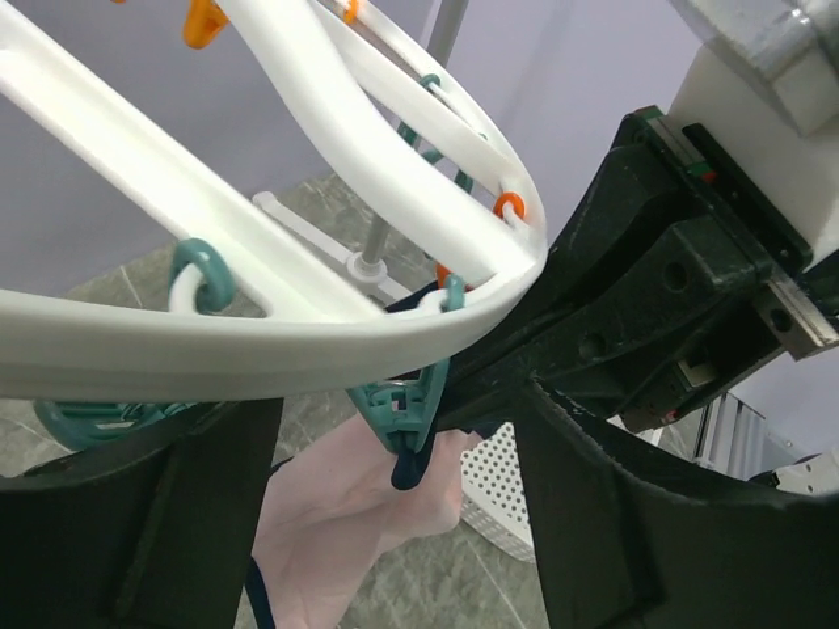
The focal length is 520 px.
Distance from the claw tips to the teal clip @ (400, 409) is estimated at 28 millimeters.
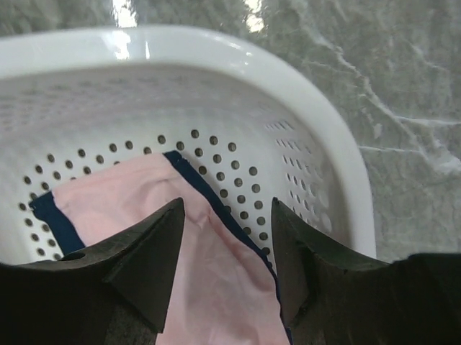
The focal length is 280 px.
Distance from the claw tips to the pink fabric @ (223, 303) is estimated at 93 millimeters.
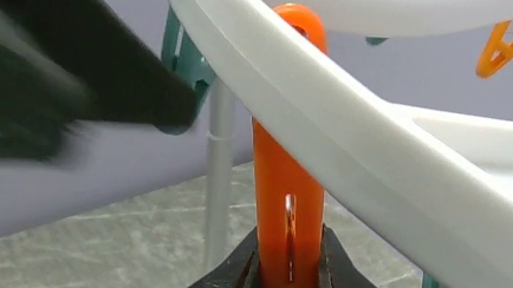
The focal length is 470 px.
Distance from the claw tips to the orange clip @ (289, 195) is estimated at 50 millimeters.
